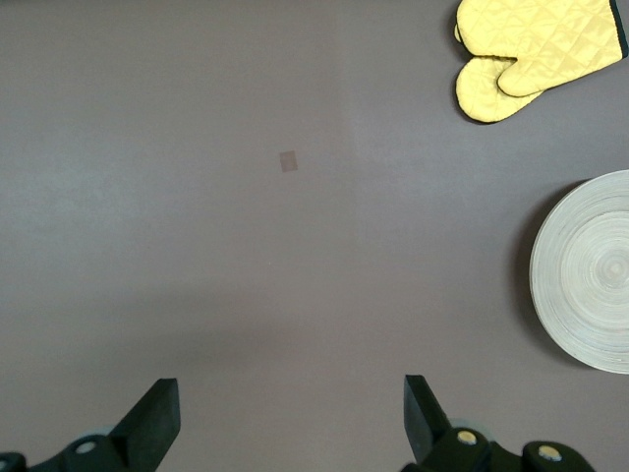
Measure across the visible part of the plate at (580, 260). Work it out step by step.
True size: about 25.6 cm
Edge pixels: (579, 186), (579, 359)
Size in pixels = 359 - 186 = 173 px
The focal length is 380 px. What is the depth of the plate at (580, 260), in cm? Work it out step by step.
Depth = focal length * true size / size in pixels = 380 * 25.6 / 173 = 56.2 cm
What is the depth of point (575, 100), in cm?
57.3
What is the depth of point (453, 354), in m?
0.594
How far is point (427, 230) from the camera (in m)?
0.584
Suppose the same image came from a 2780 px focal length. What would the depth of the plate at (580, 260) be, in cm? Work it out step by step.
Depth = focal length * true size / size in pixels = 2780 * 25.6 / 173 = 411.4 cm
